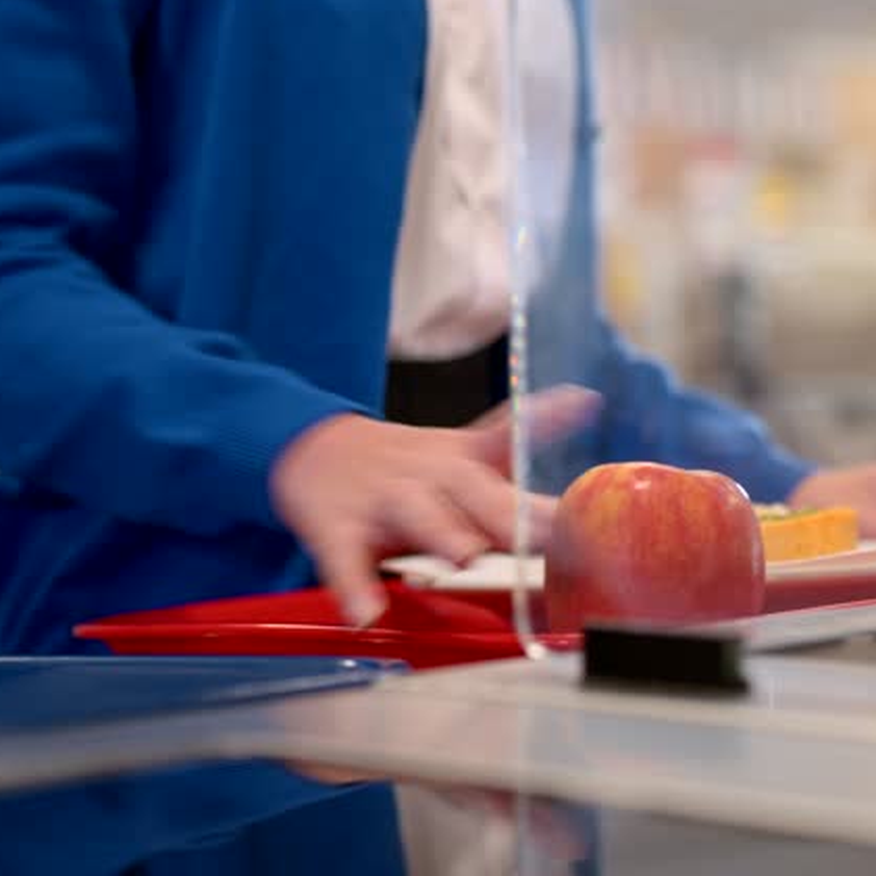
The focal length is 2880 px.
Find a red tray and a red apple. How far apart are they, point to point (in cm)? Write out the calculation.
Red tray: at (475, 614), depth ≈ 127.8 cm
Red apple: at (652, 548), depth ≈ 111.9 cm
Offset across the image ≈ 9.1 cm
Depth offset = 127.8 - 111.9 = 15.9 cm
Straight-line distance = √(offset across the image² + depth offset²) = √(9.1² + 15.9²) = 18.3 cm
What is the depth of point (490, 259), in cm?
156.2
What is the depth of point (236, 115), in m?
1.484
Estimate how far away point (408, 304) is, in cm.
158.5
